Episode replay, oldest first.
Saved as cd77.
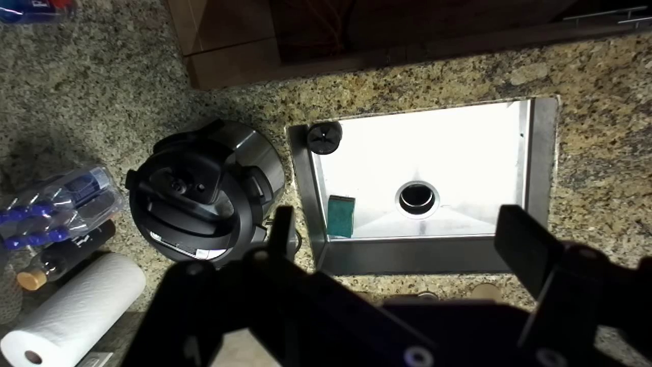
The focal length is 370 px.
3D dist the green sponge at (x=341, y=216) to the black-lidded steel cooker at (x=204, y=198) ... 0.491 m
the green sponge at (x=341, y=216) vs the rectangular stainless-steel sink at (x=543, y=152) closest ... the rectangular stainless-steel sink
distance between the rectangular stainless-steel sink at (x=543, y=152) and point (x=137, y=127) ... 0.896 m
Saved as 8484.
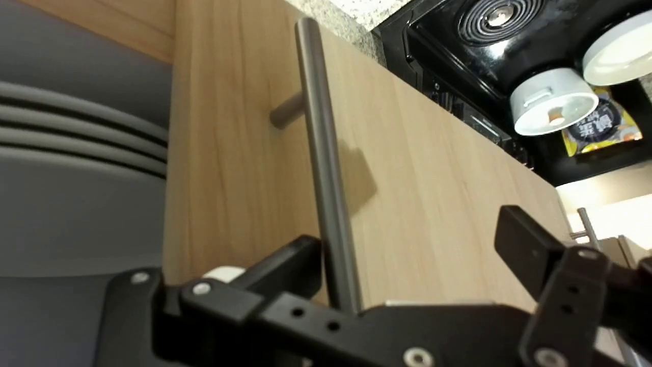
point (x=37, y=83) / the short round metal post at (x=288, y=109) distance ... 0.101 m
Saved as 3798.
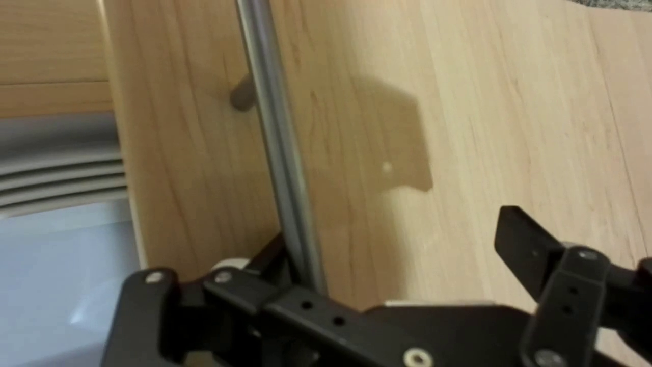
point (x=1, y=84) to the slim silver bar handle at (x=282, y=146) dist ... 0.149 m
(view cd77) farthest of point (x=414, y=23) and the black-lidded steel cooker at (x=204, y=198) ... point (x=414, y=23)
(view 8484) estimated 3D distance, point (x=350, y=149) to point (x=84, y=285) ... 0.267 m
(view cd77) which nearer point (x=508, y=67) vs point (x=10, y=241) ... point (x=508, y=67)
